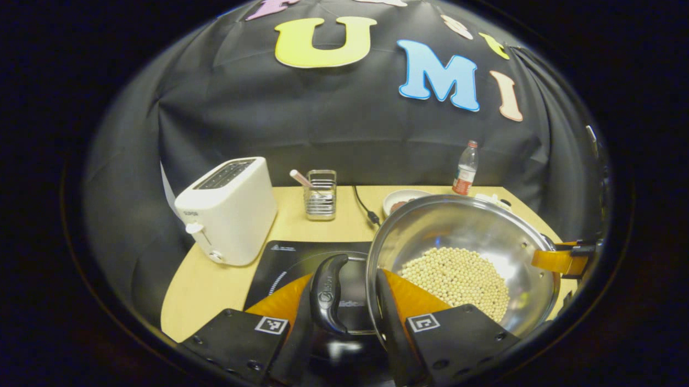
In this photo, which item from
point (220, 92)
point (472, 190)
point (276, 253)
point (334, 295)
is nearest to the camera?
point (334, 295)

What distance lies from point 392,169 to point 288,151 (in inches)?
14.04

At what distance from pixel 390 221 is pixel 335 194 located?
278 mm

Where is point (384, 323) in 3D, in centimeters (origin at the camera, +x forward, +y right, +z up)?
(6.8, 2.2, -7.9)

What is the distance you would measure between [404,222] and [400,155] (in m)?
0.430

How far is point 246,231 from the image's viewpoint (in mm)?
286

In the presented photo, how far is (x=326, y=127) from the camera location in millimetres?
503

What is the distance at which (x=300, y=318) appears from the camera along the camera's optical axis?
2.69 inches

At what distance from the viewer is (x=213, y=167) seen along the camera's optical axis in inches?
20.21

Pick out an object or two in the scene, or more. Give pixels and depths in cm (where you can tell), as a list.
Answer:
- pot (465, 239): 21.7 cm
- wire basket (321, 195)
- cooktop (300, 260): 25.1 cm
- toaster (229, 209): 23.7 cm

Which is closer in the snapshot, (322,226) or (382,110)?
(322,226)

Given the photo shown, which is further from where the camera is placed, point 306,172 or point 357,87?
point 306,172

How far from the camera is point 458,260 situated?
7.50 inches

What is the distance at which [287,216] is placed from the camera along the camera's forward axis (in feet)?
1.448

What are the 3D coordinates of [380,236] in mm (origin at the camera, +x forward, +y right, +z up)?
(156, 34, -45)

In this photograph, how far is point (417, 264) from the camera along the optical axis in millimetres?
195

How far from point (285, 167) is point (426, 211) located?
47.3 cm

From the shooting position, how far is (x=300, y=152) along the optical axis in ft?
1.751
